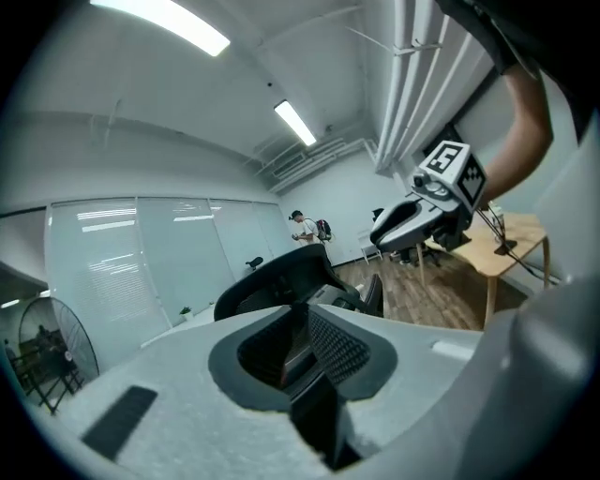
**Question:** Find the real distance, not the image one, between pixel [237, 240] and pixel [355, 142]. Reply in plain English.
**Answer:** Measured point to point, pixel [237, 240] and pixel [355, 142] are 3.09 m apart.

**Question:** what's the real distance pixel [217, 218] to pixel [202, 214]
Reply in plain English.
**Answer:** The real-world distance between pixel [217, 218] and pixel [202, 214] is approximately 0.26 m.

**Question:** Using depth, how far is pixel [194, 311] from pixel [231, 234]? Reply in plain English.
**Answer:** The distance separating pixel [194, 311] and pixel [231, 234] is roughly 1.32 m.

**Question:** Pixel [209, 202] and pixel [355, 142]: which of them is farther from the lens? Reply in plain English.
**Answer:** Between pixel [209, 202] and pixel [355, 142], the object deeper in the scene is pixel [355, 142].

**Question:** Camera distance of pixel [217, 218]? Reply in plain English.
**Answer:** In camera coordinates, pixel [217, 218] has a depth of 2.11 m.

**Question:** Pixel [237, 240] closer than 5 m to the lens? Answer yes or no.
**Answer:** yes

